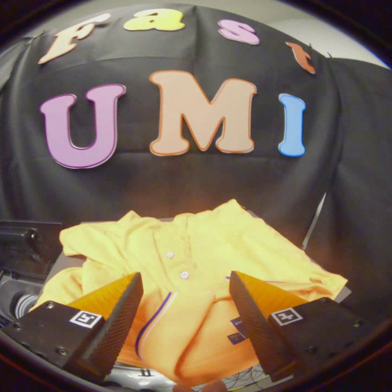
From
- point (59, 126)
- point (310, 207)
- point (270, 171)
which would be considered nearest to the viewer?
point (59, 126)

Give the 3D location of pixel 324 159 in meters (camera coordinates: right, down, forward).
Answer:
(0.634, -0.216, 0.700)

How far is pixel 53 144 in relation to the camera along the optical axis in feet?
1.393

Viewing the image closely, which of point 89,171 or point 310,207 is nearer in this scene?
point 89,171

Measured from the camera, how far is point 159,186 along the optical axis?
1.824 feet

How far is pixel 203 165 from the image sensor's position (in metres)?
0.556

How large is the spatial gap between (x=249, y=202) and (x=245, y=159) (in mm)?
194

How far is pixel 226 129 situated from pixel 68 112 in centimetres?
50.5

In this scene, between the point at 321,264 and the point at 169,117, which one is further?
the point at 321,264

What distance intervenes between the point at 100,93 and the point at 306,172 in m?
0.865

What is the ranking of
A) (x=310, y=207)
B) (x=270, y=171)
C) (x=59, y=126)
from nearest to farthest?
(x=59, y=126), (x=270, y=171), (x=310, y=207)

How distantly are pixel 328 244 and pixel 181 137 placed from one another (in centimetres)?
106.6

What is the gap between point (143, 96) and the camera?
415mm

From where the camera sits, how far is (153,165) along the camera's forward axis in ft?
1.715

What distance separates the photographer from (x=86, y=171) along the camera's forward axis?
490 millimetres

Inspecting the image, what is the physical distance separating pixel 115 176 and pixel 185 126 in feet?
0.898

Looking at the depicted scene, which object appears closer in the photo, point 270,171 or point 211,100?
point 211,100

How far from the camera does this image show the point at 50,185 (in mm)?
472

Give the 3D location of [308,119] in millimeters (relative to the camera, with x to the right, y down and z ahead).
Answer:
(481, -378, 586)

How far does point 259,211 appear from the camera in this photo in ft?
2.297

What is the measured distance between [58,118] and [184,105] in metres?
0.407

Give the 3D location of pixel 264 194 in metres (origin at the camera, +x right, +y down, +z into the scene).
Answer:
(0.272, -0.010, 0.669)

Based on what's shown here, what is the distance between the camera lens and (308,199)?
0.779 metres
